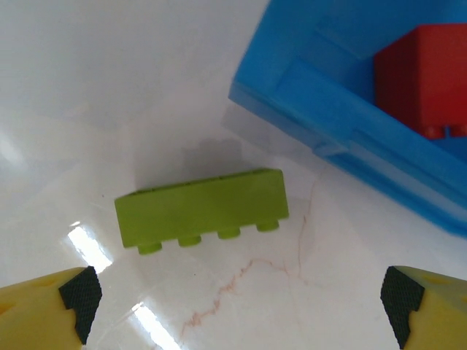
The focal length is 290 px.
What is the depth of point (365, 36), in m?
0.136
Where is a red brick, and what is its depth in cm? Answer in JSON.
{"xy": [426, 76], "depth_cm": 10.7}
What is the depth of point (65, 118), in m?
0.130
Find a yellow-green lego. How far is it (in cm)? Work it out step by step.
Location: (201, 209)
Edges: (120, 226), (286, 196)
Span in the image = sqrt((286 - 120)^2 + (226 - 196)^2) = 169 px
Actual span ≈ 6.2 cm
Distance from the camera = focal length * actual span / span in the image = 290 * 6.2 / 169 = 10.6 cm
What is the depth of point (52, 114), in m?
0.130
